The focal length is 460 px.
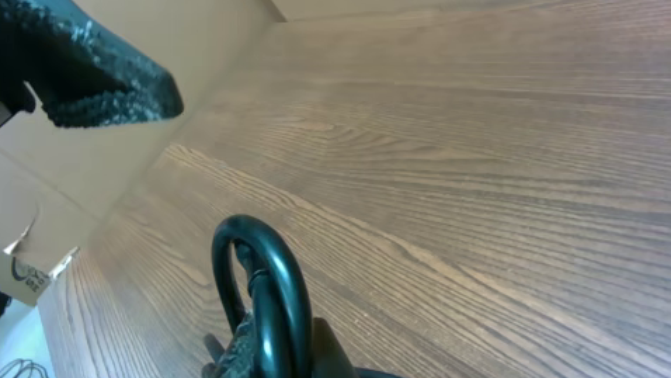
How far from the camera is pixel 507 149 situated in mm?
476

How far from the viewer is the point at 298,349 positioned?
7.7 centimetres

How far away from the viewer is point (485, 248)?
1.391 ft

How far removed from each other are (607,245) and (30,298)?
369.1 cm

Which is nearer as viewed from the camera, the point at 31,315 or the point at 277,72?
the point at 277,72

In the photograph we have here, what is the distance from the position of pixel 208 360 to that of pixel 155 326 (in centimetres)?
13.8

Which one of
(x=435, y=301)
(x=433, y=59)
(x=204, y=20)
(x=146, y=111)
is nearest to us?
(x=146, y=111)

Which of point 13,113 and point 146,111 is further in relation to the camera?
point 13,113

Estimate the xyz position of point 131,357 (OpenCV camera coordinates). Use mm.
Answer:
(-279, 229, 608)

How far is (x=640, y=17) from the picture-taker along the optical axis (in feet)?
1.596

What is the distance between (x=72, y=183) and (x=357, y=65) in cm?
63.1

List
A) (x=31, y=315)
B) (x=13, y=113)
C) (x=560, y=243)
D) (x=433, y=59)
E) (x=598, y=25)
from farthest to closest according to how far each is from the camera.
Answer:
(x=31, y=315), (x=433, y=59), (x=598, y=25), (x=560, y=243), (x=13, y=113)

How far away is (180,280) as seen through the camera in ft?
2.140

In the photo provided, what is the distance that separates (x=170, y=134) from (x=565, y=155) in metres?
0.826

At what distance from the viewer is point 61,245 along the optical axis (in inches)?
36.06

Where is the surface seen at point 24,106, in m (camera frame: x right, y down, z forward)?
(-0.125, -0.033, 0.172)

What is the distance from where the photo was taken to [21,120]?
0.823 metres

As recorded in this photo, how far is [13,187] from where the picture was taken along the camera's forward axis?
0.838 m

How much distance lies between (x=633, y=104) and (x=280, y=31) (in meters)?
0.774

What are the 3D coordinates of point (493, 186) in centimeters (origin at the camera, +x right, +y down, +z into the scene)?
(15.4, -0.3, 46.0)

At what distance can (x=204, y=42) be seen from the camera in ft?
3.337

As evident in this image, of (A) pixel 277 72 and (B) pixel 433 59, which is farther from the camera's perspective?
(A) pixel 277 72

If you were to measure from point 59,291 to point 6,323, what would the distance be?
2.896 m
